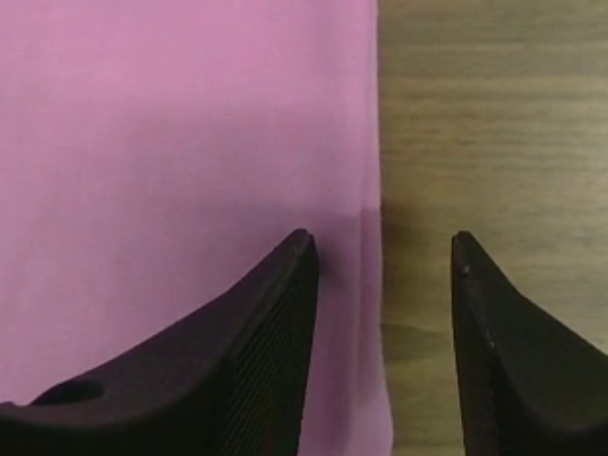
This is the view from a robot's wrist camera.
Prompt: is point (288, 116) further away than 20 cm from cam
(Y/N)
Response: N

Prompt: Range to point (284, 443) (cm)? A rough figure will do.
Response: 11 cm

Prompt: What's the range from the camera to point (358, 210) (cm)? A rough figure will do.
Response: 16 cm

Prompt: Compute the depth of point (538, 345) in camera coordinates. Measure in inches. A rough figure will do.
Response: 3 in

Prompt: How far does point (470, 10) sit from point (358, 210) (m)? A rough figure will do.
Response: 0.05 m

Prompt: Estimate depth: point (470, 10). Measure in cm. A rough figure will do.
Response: 15 cm

